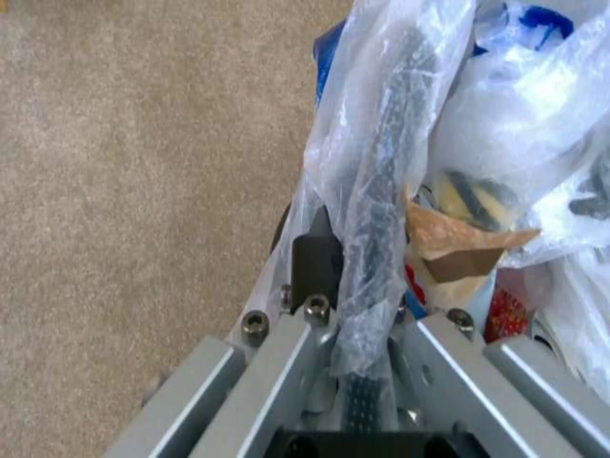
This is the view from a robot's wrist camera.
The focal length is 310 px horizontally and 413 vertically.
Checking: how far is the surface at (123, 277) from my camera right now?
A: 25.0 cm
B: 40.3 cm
B
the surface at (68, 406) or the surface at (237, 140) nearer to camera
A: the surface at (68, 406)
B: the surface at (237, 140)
A
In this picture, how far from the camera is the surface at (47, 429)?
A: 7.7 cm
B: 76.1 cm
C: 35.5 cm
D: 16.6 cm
C
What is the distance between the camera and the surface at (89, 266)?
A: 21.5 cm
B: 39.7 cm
B
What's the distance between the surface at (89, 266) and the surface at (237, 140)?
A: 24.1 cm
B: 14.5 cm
A
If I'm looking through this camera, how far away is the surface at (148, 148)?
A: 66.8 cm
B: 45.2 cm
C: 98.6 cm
B
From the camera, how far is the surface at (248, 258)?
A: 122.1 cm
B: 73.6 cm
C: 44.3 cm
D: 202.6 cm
C
